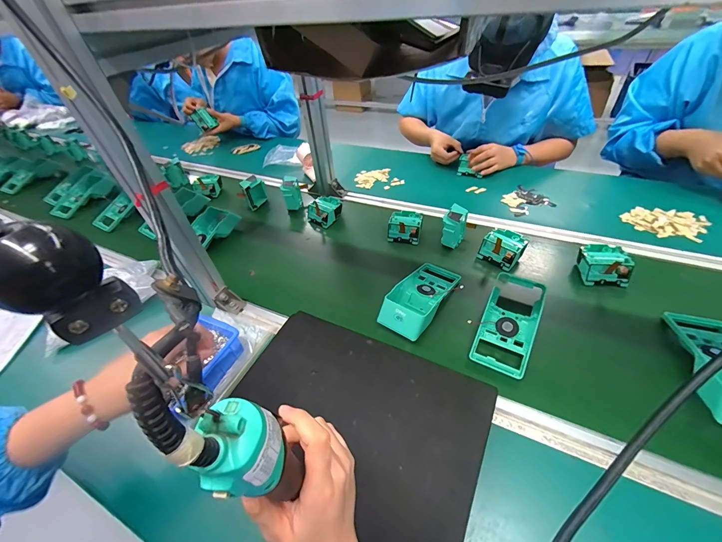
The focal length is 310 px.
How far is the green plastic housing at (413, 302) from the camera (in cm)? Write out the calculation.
Endpoints: (440, 267), (394, 332)
Real size ~ 14.8 cm
Apparent size = sqrt((440 - 394)**2 + (332 - 267)**2) = 80 px
Distance = focal length * real size / apparent size = 310 * 14.8 / 80 = 57.4 cm
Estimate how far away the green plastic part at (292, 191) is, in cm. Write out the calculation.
Endpoints: (286, 175), (295, 211)
Real size ~ 10.3 cm
Apparent size = sqrt((295 - 286)**2 + (211 - 175)**2) = 37 px
Distance = focal length * real size / apparent size = 310 * 10.3 / 37 = 86.3 cm
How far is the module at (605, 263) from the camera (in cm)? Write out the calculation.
Endpoints: (575, 265), (634, 265)
Real size ~ 11.3 cm
Apparent size = 634 - 575 = 59 px
Distance = focal length * real size / apparent size = 310 * 11.3 / 59 = 59.4 cm
